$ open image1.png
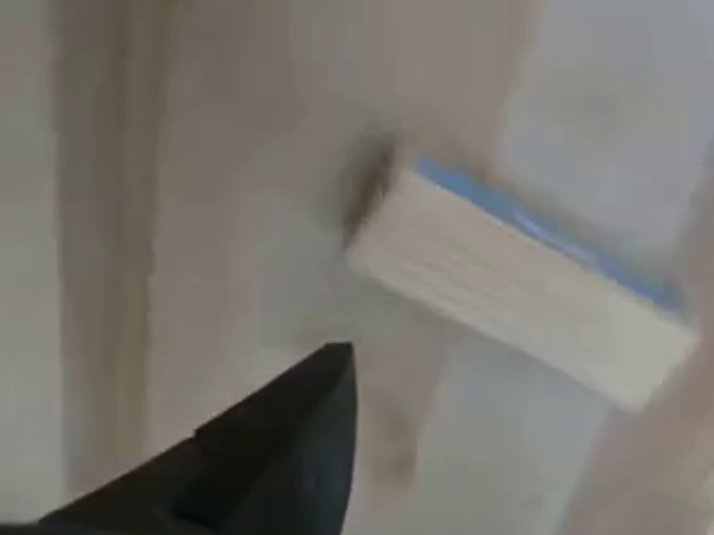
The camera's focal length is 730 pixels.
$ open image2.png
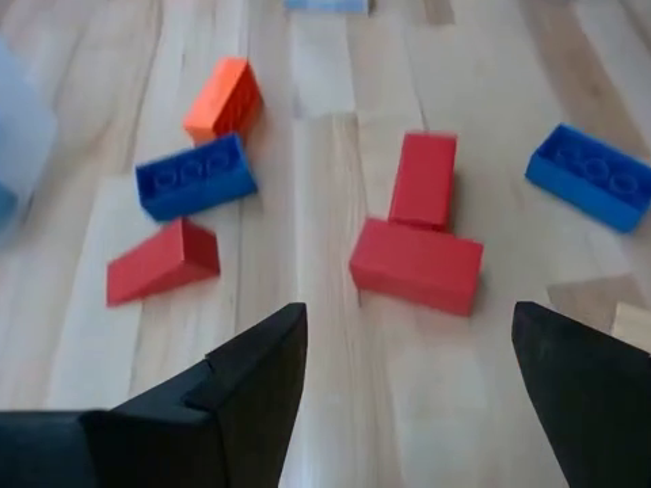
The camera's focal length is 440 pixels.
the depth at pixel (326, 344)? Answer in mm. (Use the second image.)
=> The camera is separated from pixel (326, 344) by 224 millimeters.
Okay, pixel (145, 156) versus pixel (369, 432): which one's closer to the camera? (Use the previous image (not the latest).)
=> Between pixel (145, 156) and pixel (369, 432), the one that comes first in depth is pixel (145, 156).
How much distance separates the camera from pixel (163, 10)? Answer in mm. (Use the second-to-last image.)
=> Pixel (163, 10) lies at roughly 137 millimeters from the camera.
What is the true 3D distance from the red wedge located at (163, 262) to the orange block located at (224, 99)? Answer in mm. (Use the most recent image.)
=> Taking depth into account, the red wedge located at (163, 262) and the orange block located at (224, 99) are 110 millimeters apart.
